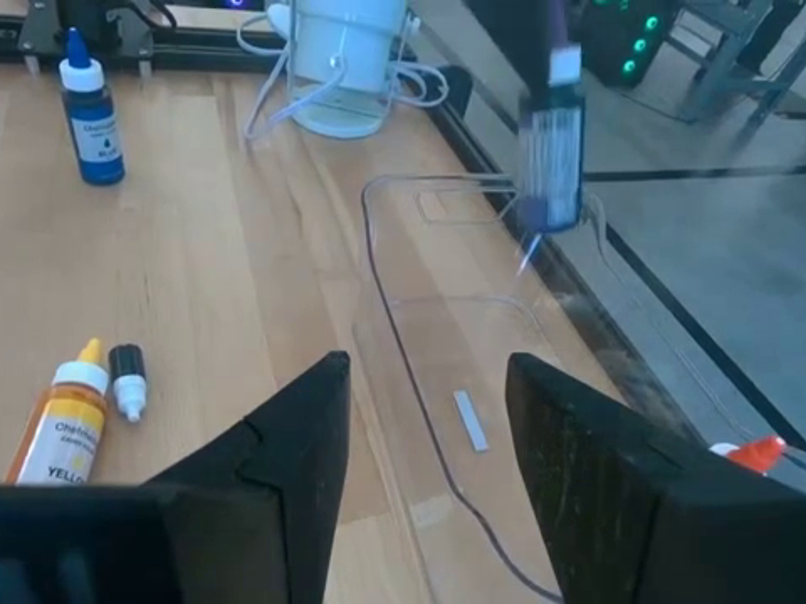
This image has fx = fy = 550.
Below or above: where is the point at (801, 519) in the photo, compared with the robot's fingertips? The point at (801, 519) appears below the robot's fingertips in the photo.
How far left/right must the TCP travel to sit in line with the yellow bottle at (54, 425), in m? Maybe 0.169m left.
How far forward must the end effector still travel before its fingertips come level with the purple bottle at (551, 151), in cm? Estimated 21.3cm.
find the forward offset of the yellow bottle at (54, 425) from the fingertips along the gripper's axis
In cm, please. About 13.5cm, forward only.
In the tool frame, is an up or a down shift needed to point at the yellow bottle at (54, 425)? You'd move down.
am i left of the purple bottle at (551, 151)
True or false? True
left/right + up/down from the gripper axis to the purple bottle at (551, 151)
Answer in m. Go 0.085m right and 0.029m up.
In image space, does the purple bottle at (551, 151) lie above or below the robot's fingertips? In the photo, the purple bottle at (551, 151) is above the robot's fingertips.
